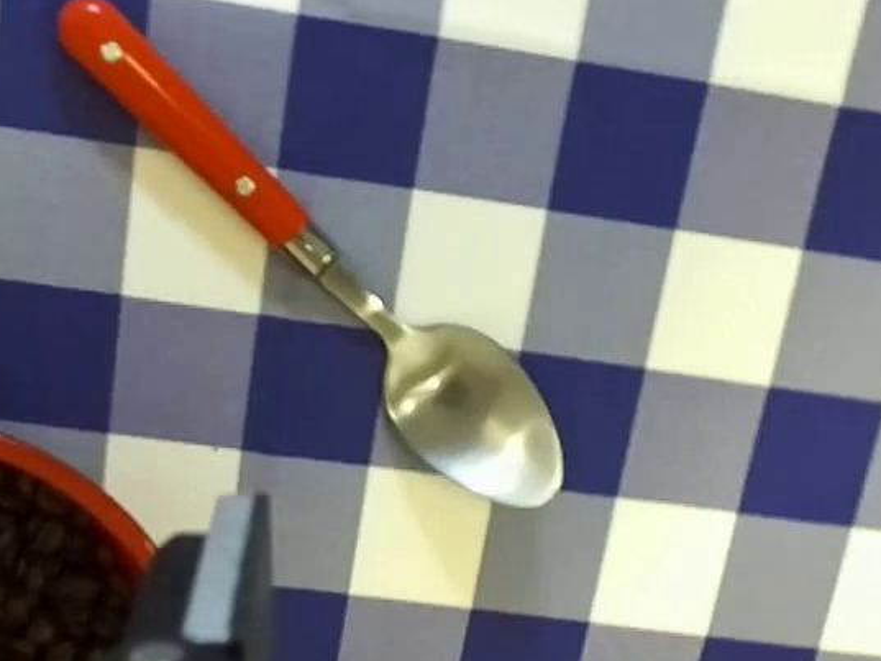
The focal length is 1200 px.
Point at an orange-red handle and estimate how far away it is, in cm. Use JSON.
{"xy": [100, 40], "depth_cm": 31.9}
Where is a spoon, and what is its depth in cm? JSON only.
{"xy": [466, 405], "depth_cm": 36.5}
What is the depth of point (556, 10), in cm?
33.8
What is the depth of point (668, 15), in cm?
34.1
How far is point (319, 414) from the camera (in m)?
0.37
